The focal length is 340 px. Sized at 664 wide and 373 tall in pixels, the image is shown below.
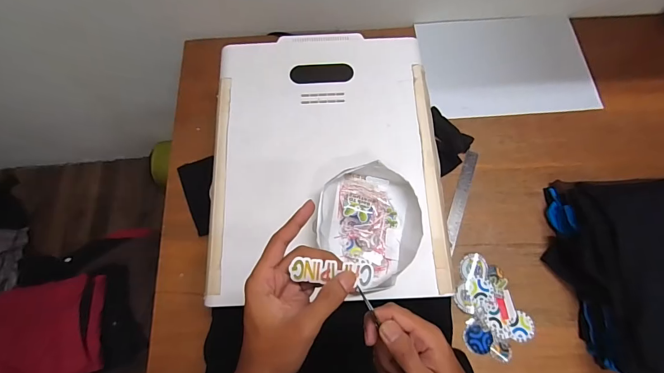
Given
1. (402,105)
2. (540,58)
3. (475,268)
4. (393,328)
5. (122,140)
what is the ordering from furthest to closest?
(122,140), (540,58), (475,268), (402,105), (393,328)

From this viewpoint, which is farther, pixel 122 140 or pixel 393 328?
pixel 122 140

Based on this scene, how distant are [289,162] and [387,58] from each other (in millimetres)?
284

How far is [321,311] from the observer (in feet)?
0.963

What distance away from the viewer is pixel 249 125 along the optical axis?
0.641 m

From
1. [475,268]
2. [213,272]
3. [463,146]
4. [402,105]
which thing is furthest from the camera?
[463,146]

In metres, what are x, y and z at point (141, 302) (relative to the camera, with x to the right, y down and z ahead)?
(-0.516, 0.314, 0.932)

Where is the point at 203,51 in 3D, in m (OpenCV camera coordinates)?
(-0.342, -0.360, 0.915)

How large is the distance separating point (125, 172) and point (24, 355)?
1.086 m

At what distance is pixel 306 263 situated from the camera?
0.321 m

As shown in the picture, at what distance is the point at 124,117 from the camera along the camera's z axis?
1849mm

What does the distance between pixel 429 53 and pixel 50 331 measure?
113.8 cm

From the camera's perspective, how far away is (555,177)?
2.530 ft

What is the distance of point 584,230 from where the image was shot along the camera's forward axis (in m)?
0.651

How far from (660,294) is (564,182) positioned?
0.256m

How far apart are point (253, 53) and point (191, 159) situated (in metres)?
0.291

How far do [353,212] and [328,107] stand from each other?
0.710ft

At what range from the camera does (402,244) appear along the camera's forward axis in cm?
56.6

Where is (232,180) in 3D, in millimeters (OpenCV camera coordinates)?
(-176, -11, 610)

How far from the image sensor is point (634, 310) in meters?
0.604

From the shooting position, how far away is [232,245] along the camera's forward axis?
1.908ft

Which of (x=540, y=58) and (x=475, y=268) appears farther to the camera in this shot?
(x=540, y=58)

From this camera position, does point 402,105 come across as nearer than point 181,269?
Yes
